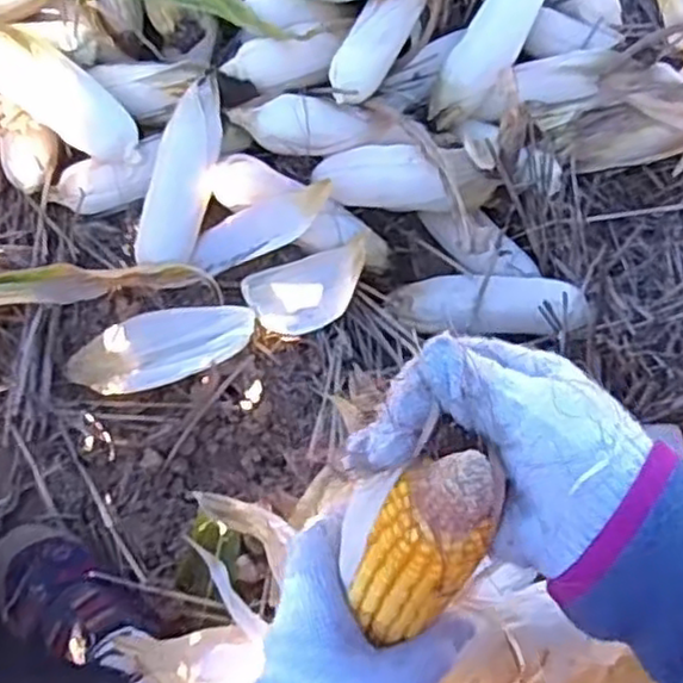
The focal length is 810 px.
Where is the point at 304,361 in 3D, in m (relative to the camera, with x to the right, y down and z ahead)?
(-0.037, 0.019, 0.846)

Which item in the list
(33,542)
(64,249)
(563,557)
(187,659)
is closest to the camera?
(563,557)

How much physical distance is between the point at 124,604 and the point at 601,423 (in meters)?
0.53

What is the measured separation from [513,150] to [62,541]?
555mm

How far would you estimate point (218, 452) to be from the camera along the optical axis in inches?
31.48

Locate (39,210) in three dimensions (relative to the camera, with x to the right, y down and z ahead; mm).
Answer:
(-319, -141, 860)

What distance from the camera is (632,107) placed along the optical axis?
847mm

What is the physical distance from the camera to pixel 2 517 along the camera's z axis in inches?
31.66

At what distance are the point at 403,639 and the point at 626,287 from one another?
1.827 feet

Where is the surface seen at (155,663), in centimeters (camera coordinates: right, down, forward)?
(-14.7, 25.4, 68.5)

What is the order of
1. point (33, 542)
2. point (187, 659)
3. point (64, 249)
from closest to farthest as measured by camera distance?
point (187, 659), point (33, 542), point (64, 249)

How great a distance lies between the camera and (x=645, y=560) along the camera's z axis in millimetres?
306

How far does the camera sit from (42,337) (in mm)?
834

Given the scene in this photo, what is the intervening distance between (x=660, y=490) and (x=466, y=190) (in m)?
0.53

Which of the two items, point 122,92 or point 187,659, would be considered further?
point 122,92

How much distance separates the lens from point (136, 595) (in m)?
0.74

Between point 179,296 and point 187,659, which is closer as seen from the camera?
point 187,659

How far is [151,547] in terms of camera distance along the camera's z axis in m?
0.77

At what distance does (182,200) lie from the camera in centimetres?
83.1

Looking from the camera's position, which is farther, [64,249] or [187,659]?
[64,249]

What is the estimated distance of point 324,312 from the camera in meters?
0.85

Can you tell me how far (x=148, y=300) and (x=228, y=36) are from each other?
1.121 feet
